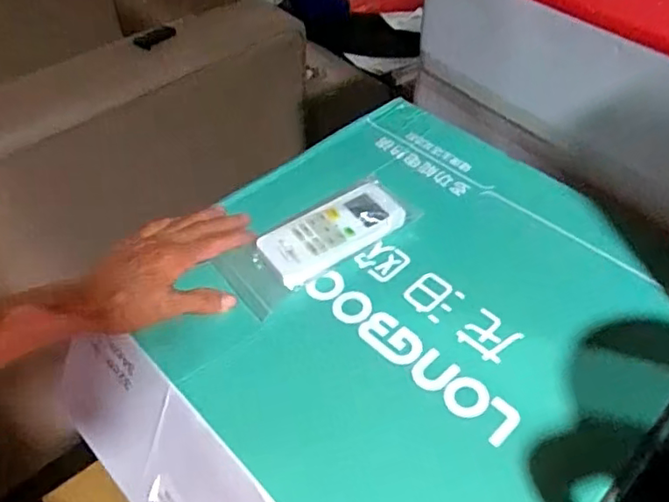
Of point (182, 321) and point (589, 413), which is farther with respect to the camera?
point (182, 321)

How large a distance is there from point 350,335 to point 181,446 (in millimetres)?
148

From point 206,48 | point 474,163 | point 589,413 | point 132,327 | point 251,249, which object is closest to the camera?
point 589,413

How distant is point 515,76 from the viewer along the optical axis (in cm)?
60.2

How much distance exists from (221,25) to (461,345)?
35.25 inches

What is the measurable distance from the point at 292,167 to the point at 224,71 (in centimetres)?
70.8

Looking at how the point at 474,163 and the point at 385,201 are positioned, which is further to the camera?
the point at 474,163

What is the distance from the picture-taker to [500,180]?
0.589 m

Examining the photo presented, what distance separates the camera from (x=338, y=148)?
24.46 inches

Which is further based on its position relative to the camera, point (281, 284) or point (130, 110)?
point (130, 110)

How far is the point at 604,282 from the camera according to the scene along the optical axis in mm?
498

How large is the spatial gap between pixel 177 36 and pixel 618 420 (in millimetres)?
1000

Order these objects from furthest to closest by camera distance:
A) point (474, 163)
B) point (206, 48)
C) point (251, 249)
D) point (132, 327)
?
point (206, 48)
point (474, 163)
point (251, 249)
point (132, 327)

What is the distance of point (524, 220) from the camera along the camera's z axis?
0.565 metres

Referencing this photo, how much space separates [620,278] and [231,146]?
43.06 inches

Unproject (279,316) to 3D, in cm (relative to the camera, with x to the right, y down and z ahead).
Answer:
(-4.4, 5.3, 48.4)

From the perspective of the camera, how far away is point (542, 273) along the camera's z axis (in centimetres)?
51.2

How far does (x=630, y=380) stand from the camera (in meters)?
0.430

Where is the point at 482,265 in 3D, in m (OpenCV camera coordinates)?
(0.129, 0.012, 0.520)

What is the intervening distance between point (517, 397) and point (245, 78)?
39.86 inches

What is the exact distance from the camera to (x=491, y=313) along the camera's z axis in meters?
0.481

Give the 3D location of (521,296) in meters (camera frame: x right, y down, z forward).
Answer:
(0.154, 0.037, 0.494)

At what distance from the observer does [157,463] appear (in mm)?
456
